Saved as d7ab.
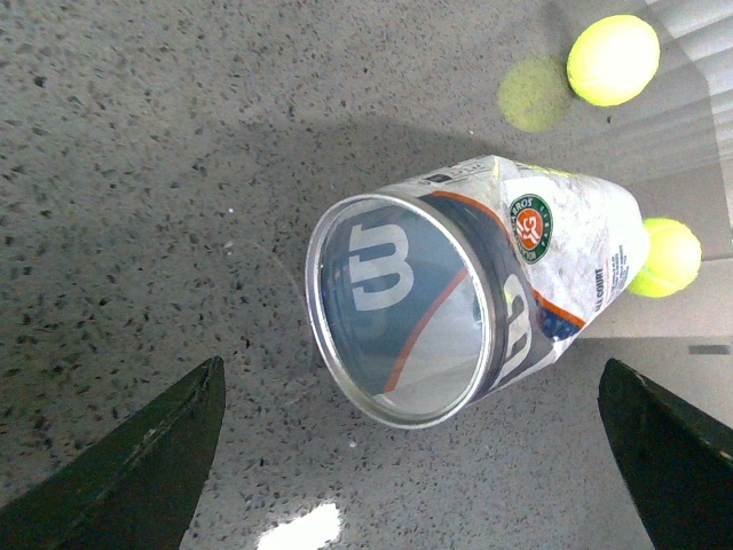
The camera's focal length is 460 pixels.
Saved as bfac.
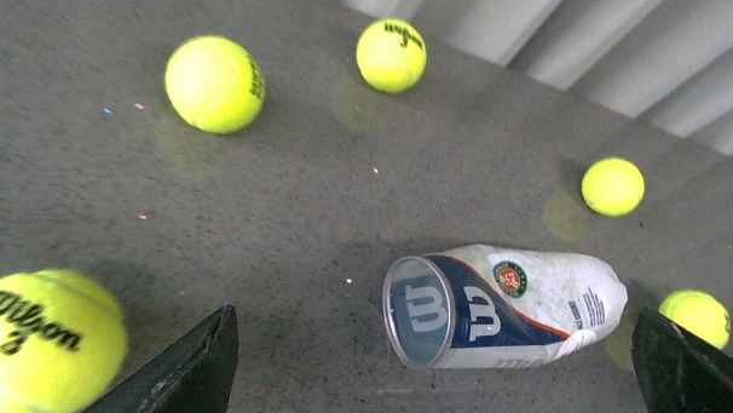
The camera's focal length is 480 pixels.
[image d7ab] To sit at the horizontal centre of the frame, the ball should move left.
